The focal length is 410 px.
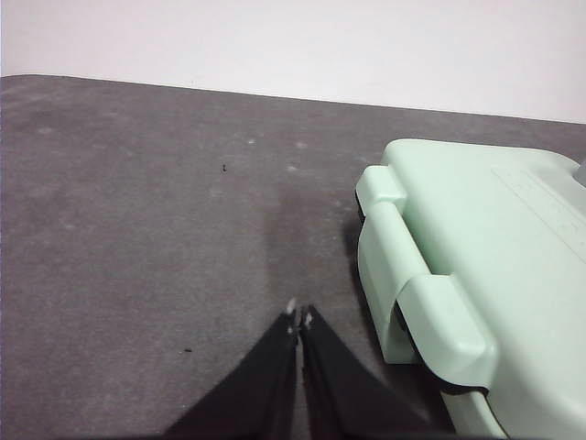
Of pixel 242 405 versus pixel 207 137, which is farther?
pixel 207 137

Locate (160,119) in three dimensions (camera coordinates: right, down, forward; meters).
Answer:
(-0.182, -0.132, 0.545)

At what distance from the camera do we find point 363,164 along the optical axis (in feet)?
1.648

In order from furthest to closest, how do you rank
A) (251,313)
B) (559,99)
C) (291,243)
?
1. (559,99)
2. (291,243)
3. (251,313)

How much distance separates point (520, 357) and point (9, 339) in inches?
10.44

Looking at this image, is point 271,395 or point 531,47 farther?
point 531,47

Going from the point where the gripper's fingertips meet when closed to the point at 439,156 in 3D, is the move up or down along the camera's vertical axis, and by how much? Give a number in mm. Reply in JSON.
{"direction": "up", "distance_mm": 79}

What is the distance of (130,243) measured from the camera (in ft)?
1.065

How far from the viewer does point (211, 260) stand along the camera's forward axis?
31.9 cm

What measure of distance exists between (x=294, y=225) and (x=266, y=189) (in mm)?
69

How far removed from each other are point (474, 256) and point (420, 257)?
2.8 cm

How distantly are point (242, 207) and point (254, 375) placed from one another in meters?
0.312

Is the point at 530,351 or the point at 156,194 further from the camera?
the point at 156,194

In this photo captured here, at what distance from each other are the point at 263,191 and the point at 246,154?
0.283ft

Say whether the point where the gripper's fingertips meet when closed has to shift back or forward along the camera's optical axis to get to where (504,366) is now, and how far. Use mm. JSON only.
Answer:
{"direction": "forward", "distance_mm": 43}

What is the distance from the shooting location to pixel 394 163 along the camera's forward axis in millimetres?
310

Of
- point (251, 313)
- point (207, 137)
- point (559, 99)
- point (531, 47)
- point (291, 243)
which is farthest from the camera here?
point (559, 99)

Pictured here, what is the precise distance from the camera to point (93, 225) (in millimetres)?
337

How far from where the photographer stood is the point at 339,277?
1.052ft

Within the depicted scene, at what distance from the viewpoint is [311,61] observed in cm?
66.6

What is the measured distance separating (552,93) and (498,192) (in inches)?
23.32

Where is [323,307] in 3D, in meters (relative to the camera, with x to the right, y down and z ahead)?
(0.017, 0.061, 0.292)

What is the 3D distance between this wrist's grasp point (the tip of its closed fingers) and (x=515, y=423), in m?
0.103

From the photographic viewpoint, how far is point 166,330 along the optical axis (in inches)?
10.20

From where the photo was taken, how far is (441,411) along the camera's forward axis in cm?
23.3

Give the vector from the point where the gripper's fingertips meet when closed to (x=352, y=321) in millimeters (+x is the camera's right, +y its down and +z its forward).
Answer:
(35, 39, 160)

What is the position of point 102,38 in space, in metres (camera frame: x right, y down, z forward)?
(-0.292, -0.269, 0.616)
